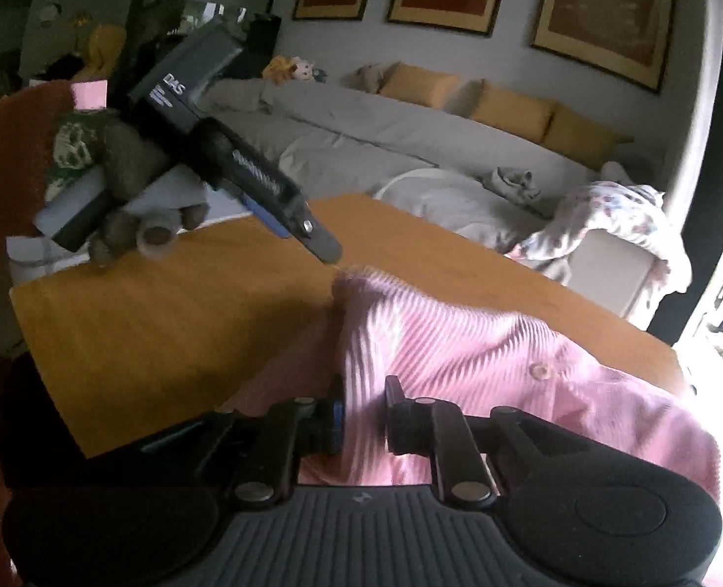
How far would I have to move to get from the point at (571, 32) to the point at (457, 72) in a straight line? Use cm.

68

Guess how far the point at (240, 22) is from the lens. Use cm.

226

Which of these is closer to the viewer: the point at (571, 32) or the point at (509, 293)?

point at (509, 293)

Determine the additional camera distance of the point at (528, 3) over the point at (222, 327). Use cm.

108

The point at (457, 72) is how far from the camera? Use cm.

169

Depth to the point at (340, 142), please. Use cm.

160

